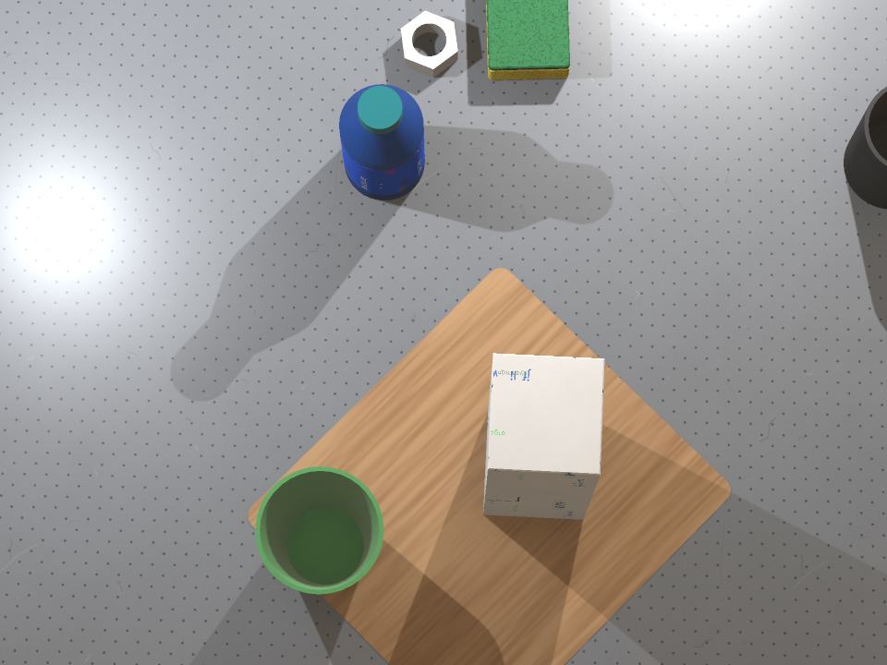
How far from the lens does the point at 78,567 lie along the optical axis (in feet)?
5.915

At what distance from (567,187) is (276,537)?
32.9 centimetres

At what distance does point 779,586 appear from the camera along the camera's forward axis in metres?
1.799

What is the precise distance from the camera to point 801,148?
1.864 m

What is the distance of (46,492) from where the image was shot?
1814mm

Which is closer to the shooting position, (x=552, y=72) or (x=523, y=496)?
(x=523, y=496)

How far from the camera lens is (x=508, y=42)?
1.850 meters

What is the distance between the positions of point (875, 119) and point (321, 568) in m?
0.505

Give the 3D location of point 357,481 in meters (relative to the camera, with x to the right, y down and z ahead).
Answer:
(-0.057, 0.099, 1.724)

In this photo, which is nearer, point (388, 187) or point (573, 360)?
point (573, 360)

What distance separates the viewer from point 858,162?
1809 mm

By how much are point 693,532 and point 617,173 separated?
0.264 meters

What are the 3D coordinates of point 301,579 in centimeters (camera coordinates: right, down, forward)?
(-9.7, 16.9, 177.8)

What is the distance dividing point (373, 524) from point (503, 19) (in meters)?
0.380

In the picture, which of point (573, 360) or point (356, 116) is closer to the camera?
point (573, 360)

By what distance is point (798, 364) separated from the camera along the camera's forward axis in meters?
1.832

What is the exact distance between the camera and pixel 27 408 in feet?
5.990

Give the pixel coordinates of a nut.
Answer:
[424,27]

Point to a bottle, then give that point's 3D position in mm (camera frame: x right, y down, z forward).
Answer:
[382,141], at (-41, -129, 1749)
